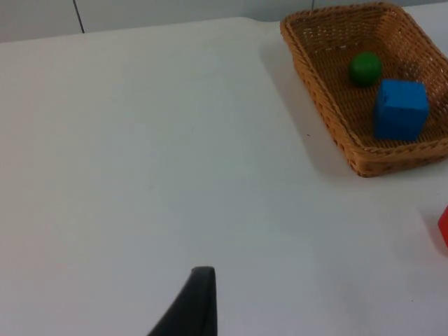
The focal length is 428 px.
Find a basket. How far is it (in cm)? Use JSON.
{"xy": [329, 105], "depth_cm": 50.1}
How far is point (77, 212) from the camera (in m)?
0.485
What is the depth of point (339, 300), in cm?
41.3
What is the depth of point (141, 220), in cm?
47.6
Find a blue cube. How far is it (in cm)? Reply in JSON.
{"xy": [399, 108], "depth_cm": 48.9}
